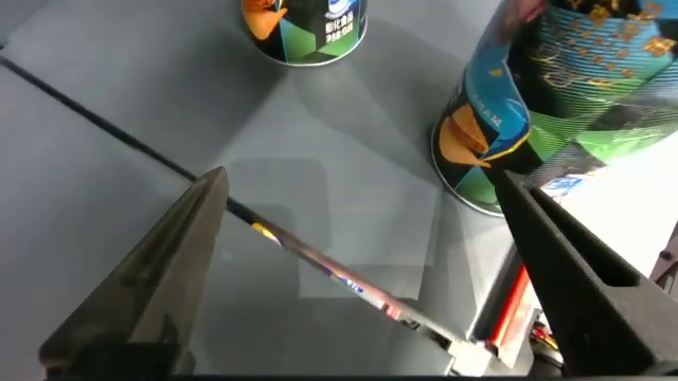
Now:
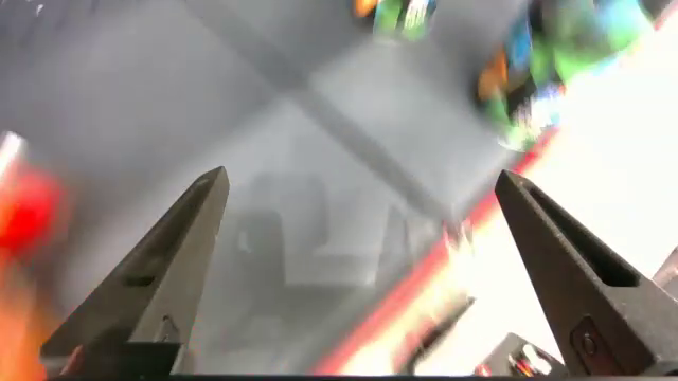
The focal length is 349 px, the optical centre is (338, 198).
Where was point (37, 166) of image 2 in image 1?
out of view
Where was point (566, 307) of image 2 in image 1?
on the gripper
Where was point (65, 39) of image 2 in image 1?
out of view
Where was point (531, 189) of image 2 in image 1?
on the gripper
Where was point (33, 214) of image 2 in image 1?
out of view
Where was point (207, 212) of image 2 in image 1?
on the gripper
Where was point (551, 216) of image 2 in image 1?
on the gripper
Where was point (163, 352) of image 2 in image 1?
on the gripper
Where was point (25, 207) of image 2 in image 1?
out of view
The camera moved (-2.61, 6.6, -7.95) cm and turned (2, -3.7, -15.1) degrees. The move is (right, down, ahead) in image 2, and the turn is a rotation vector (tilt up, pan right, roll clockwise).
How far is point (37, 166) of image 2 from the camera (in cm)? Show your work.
In image 1: out of view, so can't triangulate
Estimated depth ≈ 21.8 cm
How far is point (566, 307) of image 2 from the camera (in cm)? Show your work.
In image 1: it moves with the camera, so can't triangulate
Estimated depth ≈ 8.9 cm
